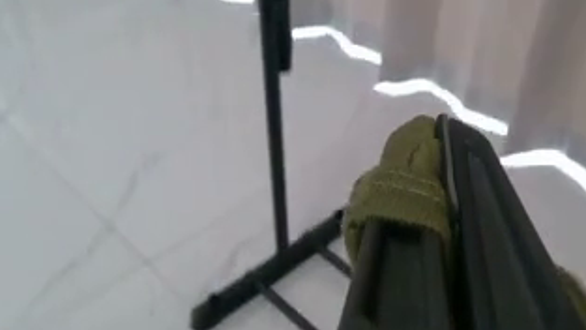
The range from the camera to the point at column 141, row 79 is 6 ft.
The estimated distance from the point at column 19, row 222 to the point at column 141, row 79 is 2 ft.
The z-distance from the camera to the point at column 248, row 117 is 5 ft.
